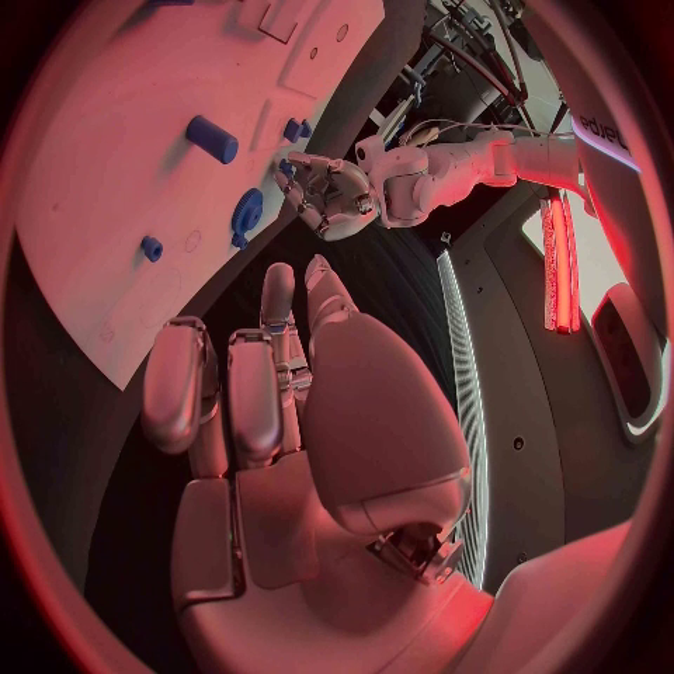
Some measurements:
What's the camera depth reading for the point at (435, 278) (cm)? Roughly 241.1 centimeters from the viewpoint.
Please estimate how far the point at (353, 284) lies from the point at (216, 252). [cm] approx 91.9 centimeters
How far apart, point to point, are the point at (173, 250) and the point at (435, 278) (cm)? It comes to 287.2 centimeters.
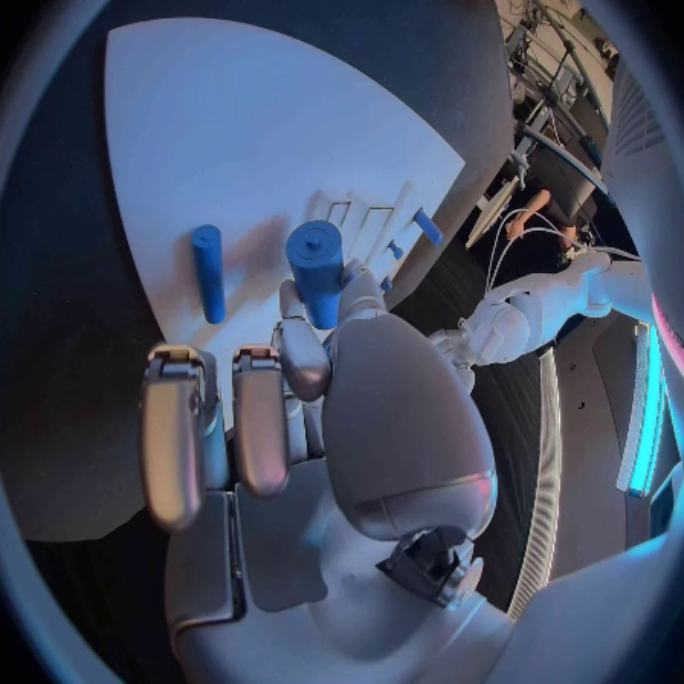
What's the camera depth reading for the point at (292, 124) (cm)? Roughly 7.6 centimeters from the viewpoint.
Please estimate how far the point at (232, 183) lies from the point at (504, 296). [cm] approx 41.1 centimeters
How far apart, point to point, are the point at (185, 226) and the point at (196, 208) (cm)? It comes to 0.9 centimeters.
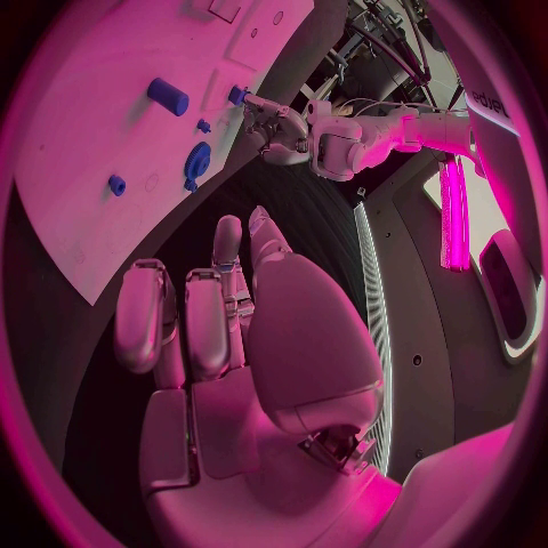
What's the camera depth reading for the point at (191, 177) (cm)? Roughly 23.2 centimeters from the viewpoint.
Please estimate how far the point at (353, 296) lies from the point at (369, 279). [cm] approx 66.6 centimeters
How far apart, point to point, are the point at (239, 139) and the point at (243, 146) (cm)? It comes to 8.9 centimeters.
